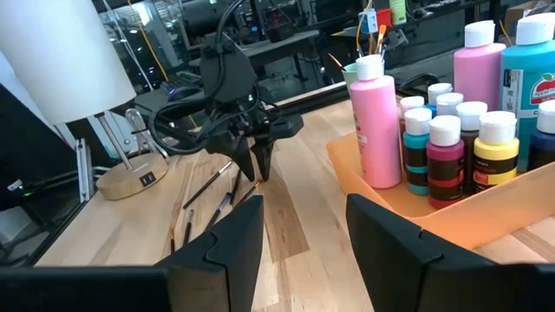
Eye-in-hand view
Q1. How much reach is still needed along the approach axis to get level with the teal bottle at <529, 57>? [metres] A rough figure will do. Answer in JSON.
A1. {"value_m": 0.19}

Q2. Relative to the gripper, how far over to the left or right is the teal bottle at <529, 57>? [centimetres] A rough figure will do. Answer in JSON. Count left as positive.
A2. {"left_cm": -23}

